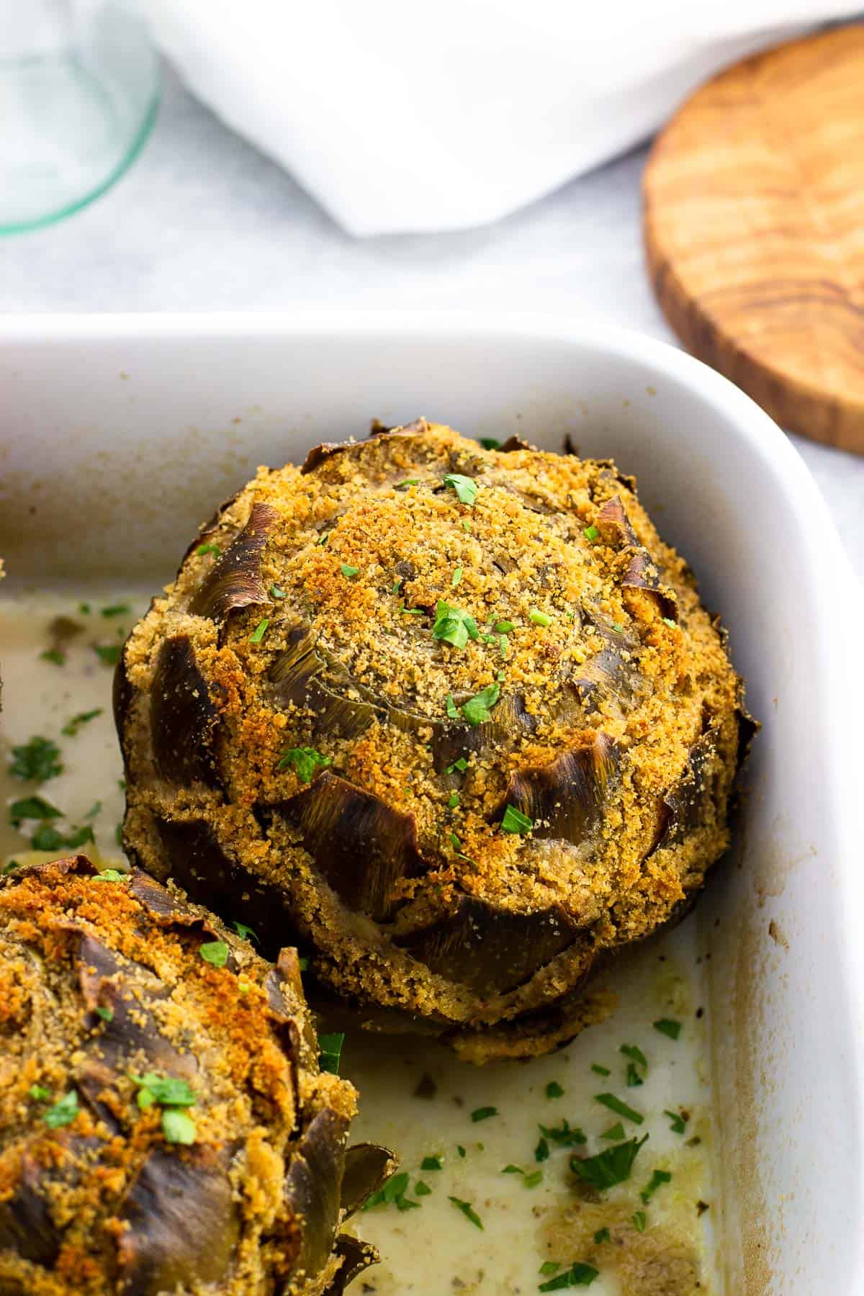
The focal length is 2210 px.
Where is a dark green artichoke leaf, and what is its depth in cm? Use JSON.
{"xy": [491, 944], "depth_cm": 37.0}
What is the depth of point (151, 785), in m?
0.392
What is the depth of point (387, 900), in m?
0.370
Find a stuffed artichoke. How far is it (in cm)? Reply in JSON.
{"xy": [437, 731], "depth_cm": 37.1}
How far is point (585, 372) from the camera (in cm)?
43.9
